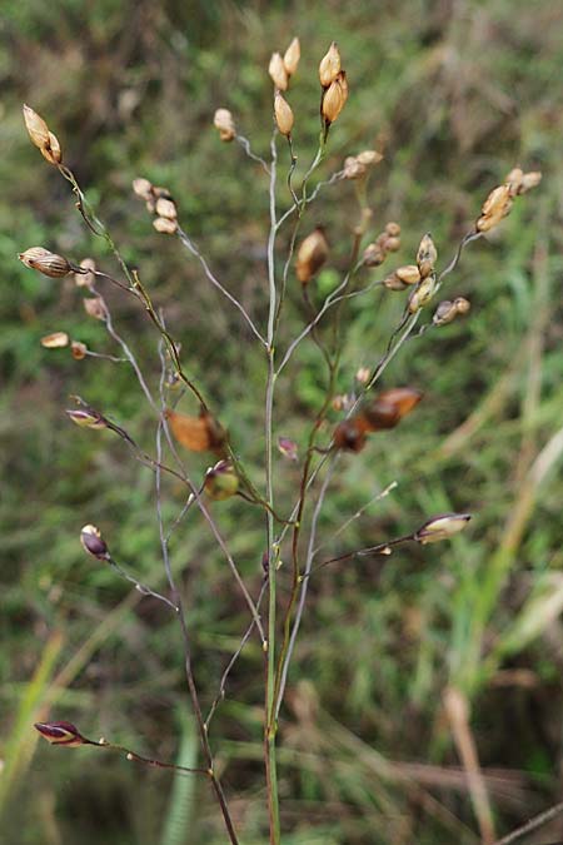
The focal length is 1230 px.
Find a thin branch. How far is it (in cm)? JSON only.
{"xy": [303, 586], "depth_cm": 11.4}
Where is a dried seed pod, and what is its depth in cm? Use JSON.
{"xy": [198, 432], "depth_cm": 7.9}
